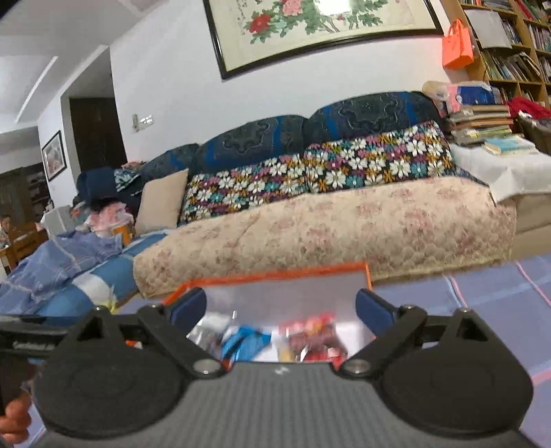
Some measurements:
[request] depth of the flowered throw located at [320, 172]
[reply] 1.23 metres
[request] depth of the surface at [182, 210]
[reply] 1.44 metres
[request] depth of the blue wrapper located at [245, 341]
[reply] 0.33 metres
[request] depth of the surface at [226, 15]
[reply] 1.44 metres
[request] depth of the surface at [344, 45]
[reply] 1.34 metres
[request] depth of the surface at [136, 149]
[reply] 1.98 metres
[request] Camera-to-surface at [419, 388] range?
[reply] 0.04 metres
[request] What's the as-the-crow-flies distance from the flowered throw located at [320, 172] to the blue wrapper located at [245, 341]?
[reply] 1.02 metres
